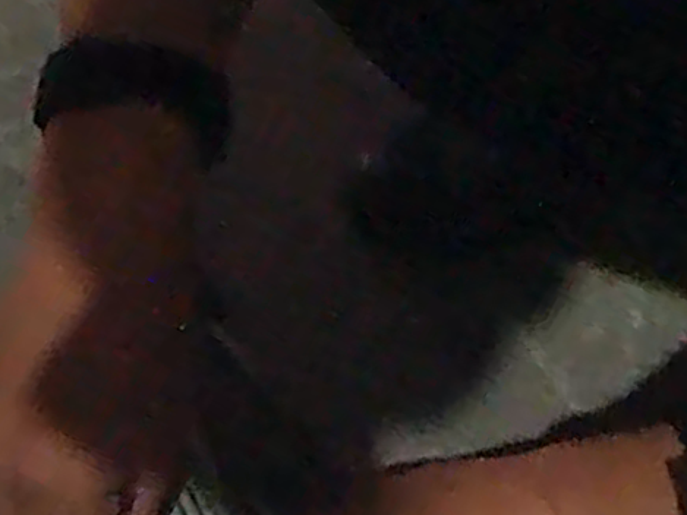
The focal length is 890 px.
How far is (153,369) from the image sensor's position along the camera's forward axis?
34.8 centimetres

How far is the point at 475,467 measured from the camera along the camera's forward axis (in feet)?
0.946

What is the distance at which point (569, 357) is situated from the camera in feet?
1.547

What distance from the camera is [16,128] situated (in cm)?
57.5

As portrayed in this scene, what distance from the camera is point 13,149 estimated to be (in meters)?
0.562

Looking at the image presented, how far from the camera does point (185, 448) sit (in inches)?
14.41

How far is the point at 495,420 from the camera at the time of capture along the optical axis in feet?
1.478
